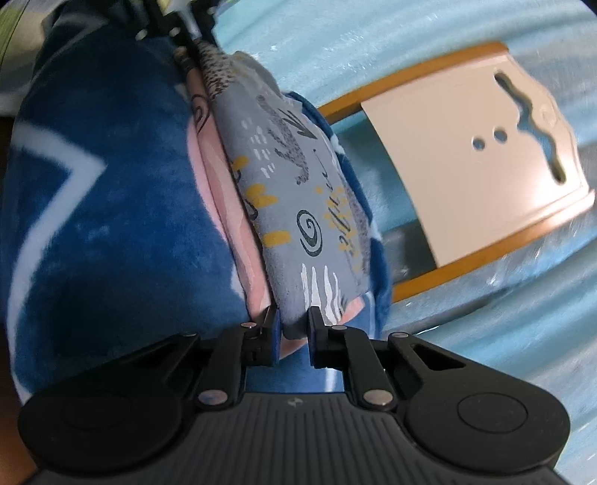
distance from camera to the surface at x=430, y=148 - 16.6 inches
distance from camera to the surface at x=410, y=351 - 2.9 inches
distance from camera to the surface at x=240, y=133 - 6.3 inches
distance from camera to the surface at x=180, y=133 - 5.8 inches
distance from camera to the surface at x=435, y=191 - 16.6 inches
